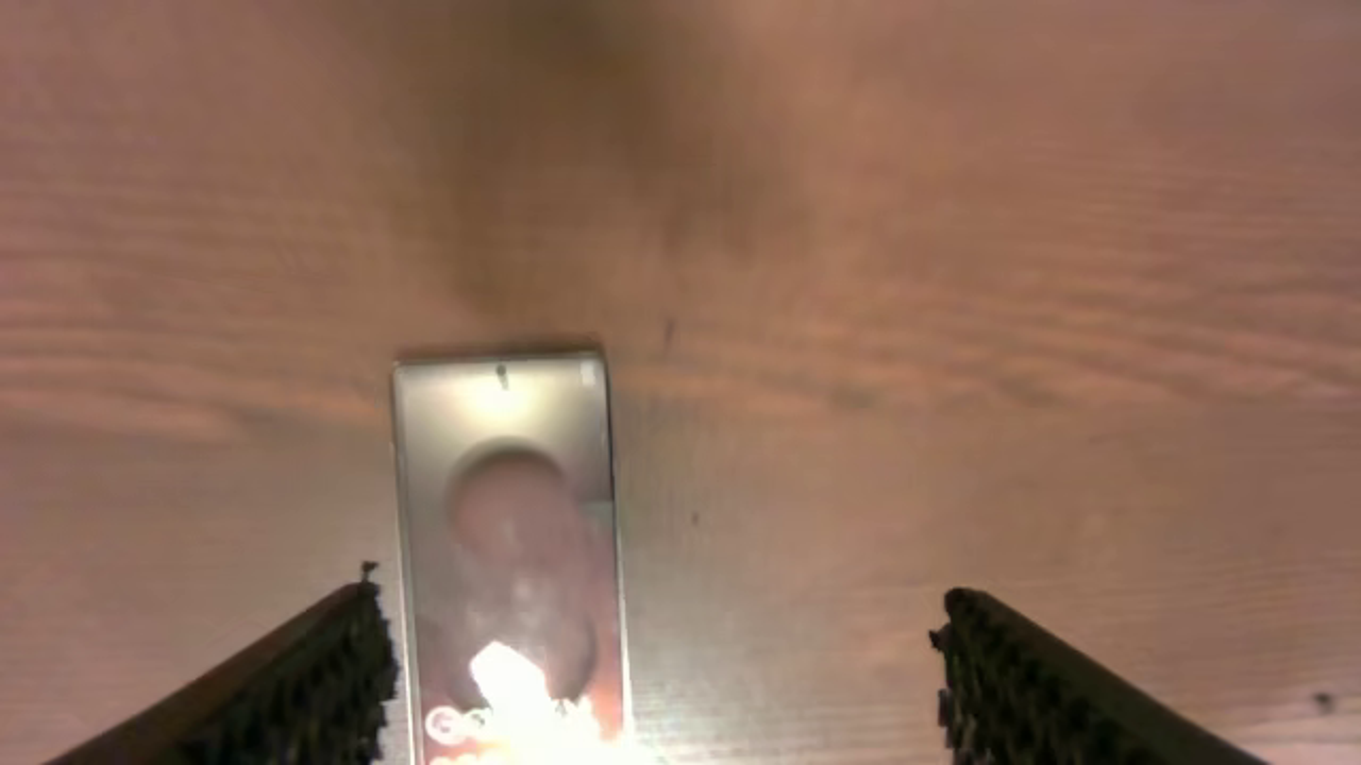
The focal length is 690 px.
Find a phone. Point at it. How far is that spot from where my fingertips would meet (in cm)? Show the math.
Where the fingertips would meet: at (679, 628), depth ≈ 9.5 cm
Phone: at (513, 591), depth ≈ 25.8 cm
Ahead = object depth - fingertip depth = 25.8 - 9.5 = 16.3 cm
Right of the fingertips ≈ -6.4 cm
Down from the fingertips ≈ 4.4 cm
Distance = sqrt(ahead^2 + right^2 + down^2) = sqrt(16.3^2 + (-6.4)^2 + 4.4^2) = 18.1 cm
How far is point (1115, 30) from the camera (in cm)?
31.2
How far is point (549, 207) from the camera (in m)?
0.261
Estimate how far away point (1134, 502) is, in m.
0.317
